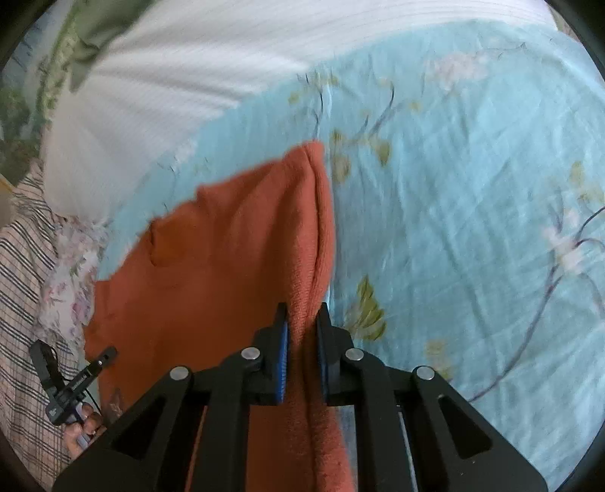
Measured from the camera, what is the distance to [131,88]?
0.242m

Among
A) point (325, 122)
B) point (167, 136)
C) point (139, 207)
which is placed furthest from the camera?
point (139, 207)

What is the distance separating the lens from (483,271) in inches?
3.35

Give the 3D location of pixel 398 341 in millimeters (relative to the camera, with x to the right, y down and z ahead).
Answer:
(48, 44, 99)

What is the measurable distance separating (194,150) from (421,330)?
0.380 m

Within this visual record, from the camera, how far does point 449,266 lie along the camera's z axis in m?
0.097

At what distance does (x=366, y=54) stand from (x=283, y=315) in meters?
0.295

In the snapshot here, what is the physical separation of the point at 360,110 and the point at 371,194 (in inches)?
3.44

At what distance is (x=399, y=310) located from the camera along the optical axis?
10.5 centimetres

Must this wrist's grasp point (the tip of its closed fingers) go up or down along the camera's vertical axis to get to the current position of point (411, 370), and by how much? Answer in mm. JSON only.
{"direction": "down", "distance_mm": 19}

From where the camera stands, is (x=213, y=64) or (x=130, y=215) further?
(x=130, y=215)

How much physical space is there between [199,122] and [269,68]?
153 millimetres

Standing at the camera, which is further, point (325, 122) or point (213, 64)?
point (213, 64)

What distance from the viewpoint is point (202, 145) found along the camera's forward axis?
31.8 centimetres

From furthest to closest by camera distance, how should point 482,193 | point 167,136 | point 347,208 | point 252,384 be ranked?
point 167,136 → point 347,208 → point 482,193 → point 252,384

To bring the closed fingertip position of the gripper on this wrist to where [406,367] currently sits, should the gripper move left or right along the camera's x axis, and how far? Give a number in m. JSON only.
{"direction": "right", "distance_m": 0.049}

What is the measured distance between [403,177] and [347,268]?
2.60 inches

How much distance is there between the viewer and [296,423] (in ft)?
0.269

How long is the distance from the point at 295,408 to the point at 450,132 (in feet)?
0.590

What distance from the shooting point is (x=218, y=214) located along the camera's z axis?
0.214 m

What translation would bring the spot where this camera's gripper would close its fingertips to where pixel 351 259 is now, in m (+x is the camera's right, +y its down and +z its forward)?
(0.030, -0.031, 0.004)

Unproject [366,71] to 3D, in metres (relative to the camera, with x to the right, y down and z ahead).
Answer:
(0.071, -0.187, 0.185)

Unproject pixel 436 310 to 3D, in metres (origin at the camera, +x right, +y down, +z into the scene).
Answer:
(0.065, 0.029, 0.093)

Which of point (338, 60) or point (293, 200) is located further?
point (338, 60)

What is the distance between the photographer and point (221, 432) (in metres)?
0.043

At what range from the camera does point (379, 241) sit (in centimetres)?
12.6

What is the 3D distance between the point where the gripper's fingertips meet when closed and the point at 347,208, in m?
0.072
